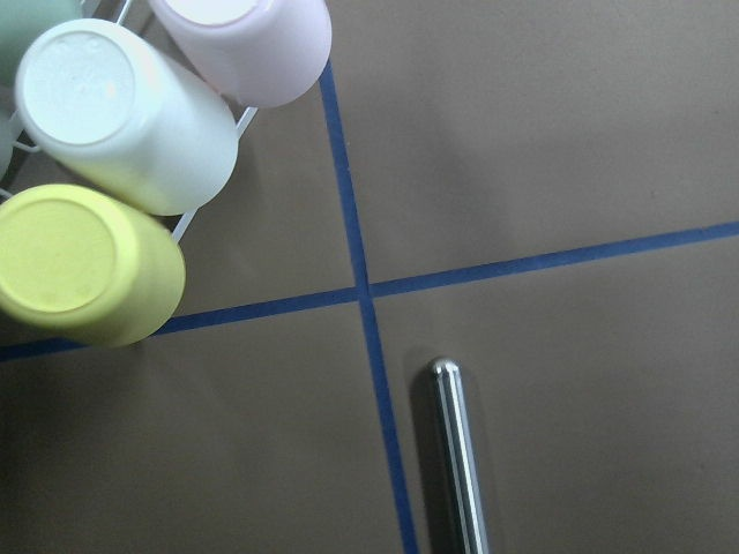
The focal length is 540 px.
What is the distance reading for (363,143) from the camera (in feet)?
1.184

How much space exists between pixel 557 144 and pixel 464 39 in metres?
0.094

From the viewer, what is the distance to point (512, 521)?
0.362m

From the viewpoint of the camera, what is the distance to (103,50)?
7.93 inches

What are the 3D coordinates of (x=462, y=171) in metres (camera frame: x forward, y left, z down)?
(0.362, -0.062, -0.073)

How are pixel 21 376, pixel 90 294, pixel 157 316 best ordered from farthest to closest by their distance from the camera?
pixel 21 376 > pixel 157 316 > pixel 90 294

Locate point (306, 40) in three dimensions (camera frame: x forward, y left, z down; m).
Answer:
(0.257, 0.030, -0.115)

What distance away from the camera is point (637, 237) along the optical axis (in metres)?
0.364

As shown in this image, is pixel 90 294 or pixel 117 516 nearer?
pixel 90 294

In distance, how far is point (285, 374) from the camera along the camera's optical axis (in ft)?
1.182

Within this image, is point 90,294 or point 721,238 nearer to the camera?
point 90,294

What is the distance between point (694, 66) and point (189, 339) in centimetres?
38.9

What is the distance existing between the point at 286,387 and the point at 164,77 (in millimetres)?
214

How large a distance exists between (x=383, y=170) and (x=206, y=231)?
126 millimetres

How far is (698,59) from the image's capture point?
1.197 ft

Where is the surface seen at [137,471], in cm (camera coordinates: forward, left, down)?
(35.8, 15.5, 12.8)

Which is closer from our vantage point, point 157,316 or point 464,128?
point 157,316

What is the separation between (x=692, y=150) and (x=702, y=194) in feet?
0.101

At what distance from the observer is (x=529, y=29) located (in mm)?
363

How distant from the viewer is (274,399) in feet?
1.181

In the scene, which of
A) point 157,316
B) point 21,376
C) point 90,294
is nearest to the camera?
point 90,294

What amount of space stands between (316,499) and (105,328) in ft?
0.659

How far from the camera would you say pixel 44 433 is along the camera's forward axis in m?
0.357
